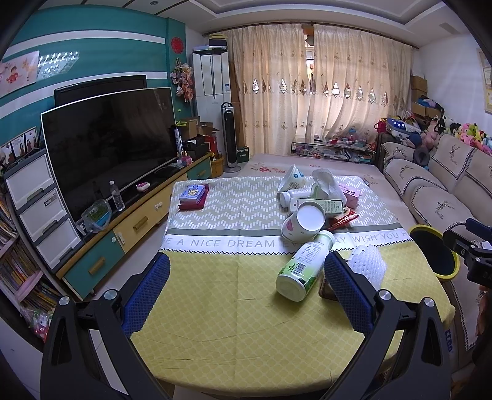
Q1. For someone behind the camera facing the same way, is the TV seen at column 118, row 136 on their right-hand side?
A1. no

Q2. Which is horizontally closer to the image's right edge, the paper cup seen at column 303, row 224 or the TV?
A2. the paper cup

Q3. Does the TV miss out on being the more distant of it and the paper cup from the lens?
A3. no

